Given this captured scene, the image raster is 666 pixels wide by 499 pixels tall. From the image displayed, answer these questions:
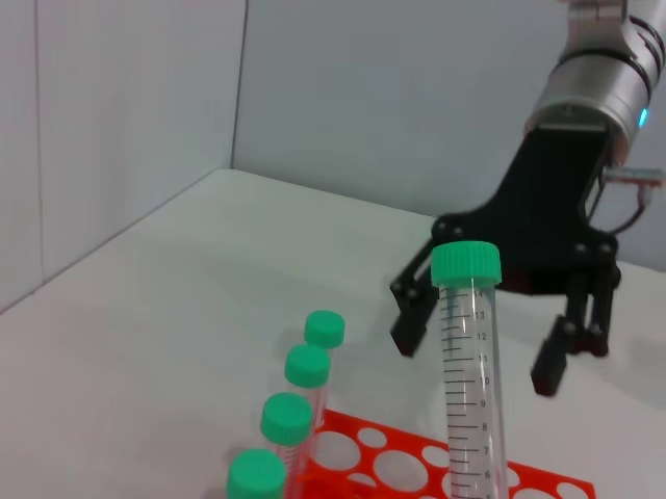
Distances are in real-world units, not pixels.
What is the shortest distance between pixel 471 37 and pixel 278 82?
241mm

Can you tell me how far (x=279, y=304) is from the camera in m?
0.566

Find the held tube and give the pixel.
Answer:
[469, 353]

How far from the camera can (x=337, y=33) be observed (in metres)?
0.764

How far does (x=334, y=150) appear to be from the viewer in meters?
0.827

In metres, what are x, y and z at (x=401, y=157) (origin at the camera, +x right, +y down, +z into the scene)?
(0.096, -0.122, 0.812)

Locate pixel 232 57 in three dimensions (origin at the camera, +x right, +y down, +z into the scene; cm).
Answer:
(-11.4, -23.7, 77.4)

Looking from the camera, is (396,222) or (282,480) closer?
(282,480)

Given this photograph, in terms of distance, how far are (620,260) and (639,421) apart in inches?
13.79

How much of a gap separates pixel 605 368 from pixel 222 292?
0.346 m

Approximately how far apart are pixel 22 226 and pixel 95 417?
16.7cm

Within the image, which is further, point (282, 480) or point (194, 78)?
point (194, 78)

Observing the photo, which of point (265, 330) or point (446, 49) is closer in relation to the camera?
point (265, 330)

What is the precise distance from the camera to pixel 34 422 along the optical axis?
39.4 centimetres

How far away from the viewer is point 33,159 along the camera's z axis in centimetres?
47.1

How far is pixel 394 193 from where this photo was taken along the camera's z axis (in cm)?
83.5

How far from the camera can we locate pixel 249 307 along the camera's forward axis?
0.554 m

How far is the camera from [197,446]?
1.309 feet
